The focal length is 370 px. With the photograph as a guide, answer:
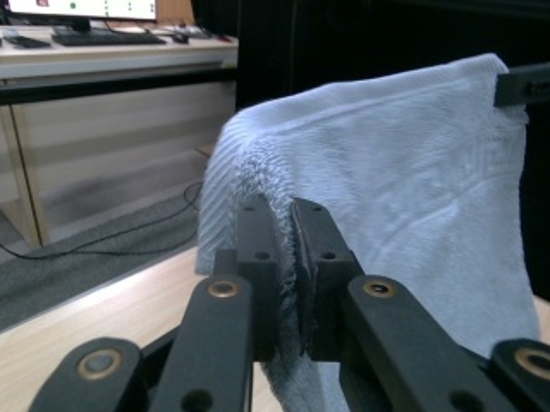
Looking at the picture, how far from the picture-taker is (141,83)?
4.156 feet

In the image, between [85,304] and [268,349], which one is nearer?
[268,349]

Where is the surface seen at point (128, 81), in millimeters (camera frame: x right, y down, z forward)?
(-499, -422, 1222)

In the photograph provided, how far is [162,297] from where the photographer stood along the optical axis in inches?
18.11

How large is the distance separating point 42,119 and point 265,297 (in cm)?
145.6

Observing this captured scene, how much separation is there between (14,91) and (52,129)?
0.361 meters

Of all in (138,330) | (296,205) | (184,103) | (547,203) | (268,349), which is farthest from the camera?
(184,103)

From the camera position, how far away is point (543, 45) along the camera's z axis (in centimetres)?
89.0

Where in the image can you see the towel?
(397, 191)

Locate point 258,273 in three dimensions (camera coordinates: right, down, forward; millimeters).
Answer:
(-4, 14, 78)

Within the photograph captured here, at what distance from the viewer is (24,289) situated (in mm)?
1250

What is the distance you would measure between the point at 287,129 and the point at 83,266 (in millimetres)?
1478

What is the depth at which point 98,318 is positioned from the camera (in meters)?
0.417

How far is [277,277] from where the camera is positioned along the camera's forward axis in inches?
3.13

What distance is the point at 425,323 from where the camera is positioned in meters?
0.062

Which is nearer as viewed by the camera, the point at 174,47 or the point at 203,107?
the point at 174,47

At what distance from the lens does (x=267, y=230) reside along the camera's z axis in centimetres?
9.1

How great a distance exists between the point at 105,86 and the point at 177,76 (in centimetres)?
29.4
